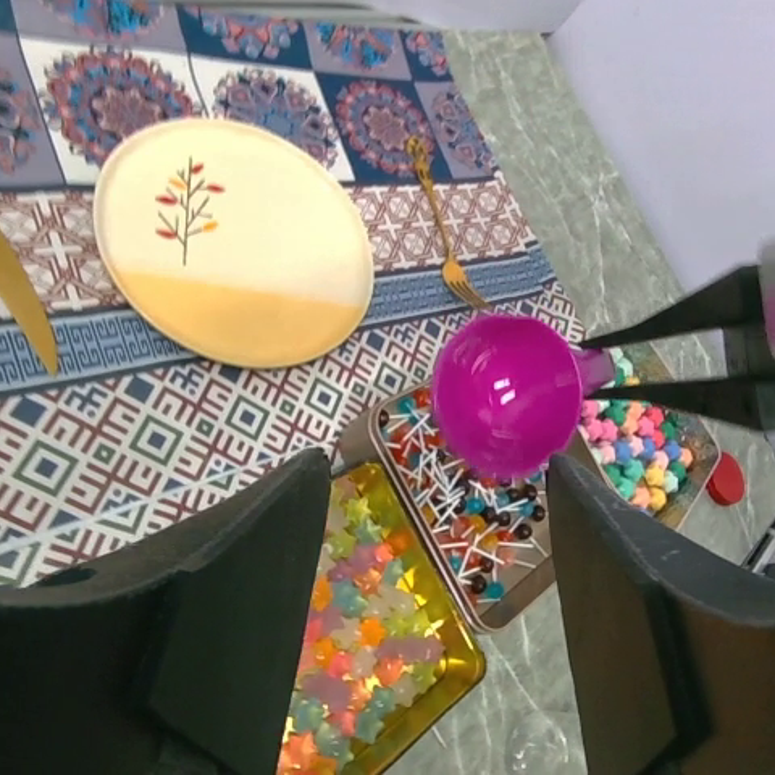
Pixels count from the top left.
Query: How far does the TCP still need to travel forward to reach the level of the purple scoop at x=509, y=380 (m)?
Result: 0.098m.
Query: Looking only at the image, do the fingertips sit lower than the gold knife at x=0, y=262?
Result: Yes.
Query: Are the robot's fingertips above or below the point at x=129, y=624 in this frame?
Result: The robot's fingertips appear above the point at x=129, y=624 in the frame.
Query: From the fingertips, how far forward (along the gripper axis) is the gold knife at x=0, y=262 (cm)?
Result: The gold knife at x=0, y=262: 22.0cm.
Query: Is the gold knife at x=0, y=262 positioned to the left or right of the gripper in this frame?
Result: I'm going with left.
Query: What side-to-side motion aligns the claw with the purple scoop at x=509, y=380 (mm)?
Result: 25mm right.
